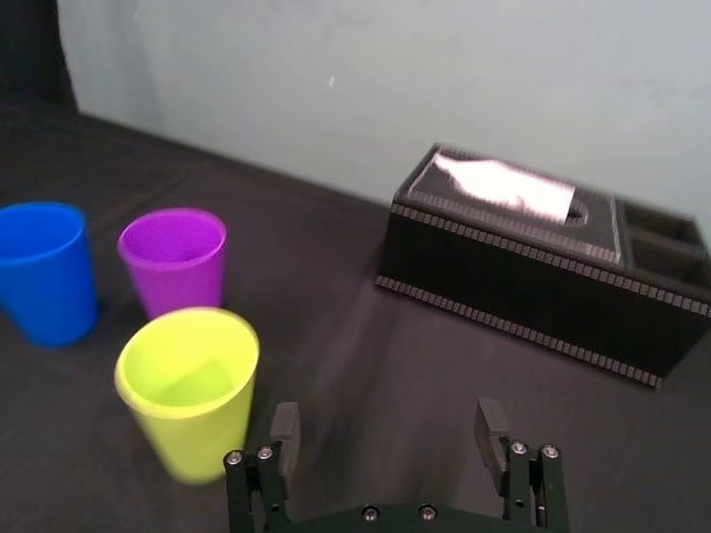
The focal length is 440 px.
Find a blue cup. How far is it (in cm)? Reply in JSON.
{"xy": [48, 293], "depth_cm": 26.7}
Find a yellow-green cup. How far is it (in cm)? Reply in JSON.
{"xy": [183, 376], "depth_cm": 25.1}
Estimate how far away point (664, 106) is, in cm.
57.1
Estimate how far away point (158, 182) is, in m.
0.486
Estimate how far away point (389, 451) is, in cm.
27.4
